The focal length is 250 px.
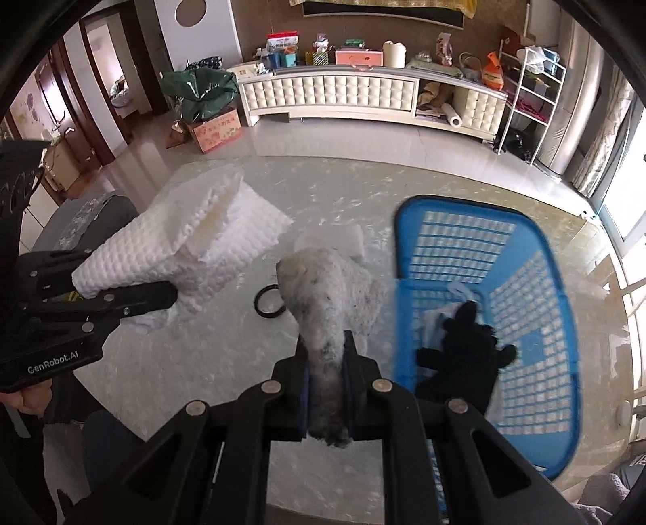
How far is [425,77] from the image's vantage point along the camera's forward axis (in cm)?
103.2

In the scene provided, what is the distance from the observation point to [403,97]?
1.201m

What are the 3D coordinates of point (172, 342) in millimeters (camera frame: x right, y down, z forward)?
(-220, 94, 306)

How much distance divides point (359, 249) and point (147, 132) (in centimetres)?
328.3

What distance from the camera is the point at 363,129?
1384 mm

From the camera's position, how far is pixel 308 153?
1.272 m

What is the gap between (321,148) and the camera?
129.2 cm

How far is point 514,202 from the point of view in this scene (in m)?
0.403

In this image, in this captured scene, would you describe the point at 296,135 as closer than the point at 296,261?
No

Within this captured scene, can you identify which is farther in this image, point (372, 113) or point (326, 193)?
point (372, 113)

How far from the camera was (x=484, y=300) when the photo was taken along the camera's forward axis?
11.89 inches

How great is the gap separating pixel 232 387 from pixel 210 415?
0.236m

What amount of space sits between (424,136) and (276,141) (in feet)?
3.165

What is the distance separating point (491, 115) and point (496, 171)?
42.2 cm

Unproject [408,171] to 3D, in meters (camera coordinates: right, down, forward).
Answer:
(0.177, -0.220, 0.451)

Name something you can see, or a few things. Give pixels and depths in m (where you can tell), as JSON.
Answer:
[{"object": "black glove", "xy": [468, 355]}, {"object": "grey fuzzy cloth", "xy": [323, 299]}, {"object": "pink cardboard box", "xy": [218, 129], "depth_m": 1.328}, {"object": "black ring", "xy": [269, 303]}]

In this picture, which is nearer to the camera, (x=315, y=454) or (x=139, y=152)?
(x=315, y=454)

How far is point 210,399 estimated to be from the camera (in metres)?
0.264
